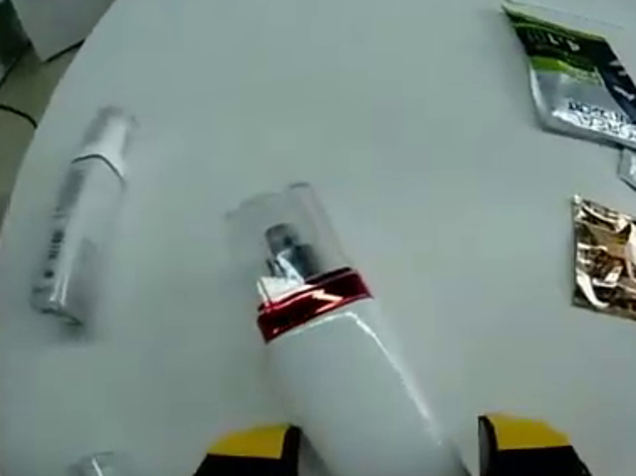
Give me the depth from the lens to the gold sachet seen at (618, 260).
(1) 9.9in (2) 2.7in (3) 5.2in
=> (3)
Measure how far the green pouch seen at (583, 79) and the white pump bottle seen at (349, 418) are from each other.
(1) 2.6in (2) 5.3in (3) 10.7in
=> (3)
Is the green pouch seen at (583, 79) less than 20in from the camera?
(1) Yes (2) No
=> (1)
